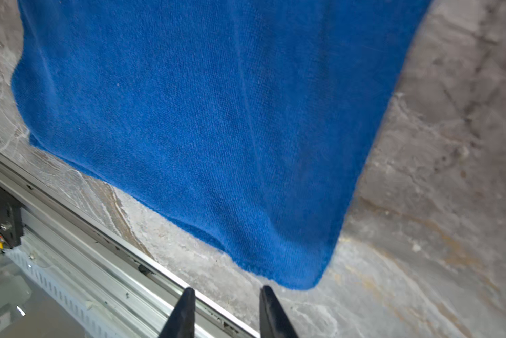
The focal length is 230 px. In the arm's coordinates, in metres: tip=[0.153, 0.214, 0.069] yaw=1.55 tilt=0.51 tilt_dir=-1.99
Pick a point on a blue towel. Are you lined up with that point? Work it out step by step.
Blue towel: pixel (205, 86)
Where the gripper would land: (264, 235)
Offset right in the picture ≈ -0.038 m
Offset up in the picture ≈ 0.081 m
Picture right, in the arm's axes = (cos(yaw), sin(yaw)) = (cos(1.55), sin(1.55)) = (0.021, 1.000)
Picture up, in the arm's axes = (-sin(yaw), cos(yaw)) = (-1.000, 0.021)
Move = offset right × picture right + offset up × picture up = -0.038 × (0.021, 1.000) + 0.081 × (-1.000, 0.021) = (-0.082, -0.036) m
Goal = tip + move = (0.153, 0.214) + (-0.082, -0.036) = (0.071, 0.178) m
Length of the move = √((-0.082)² + (-0.036)²) = 0.090 m
Lined up (within 0.02 m)? 0.090 ≥ 0.02, so no
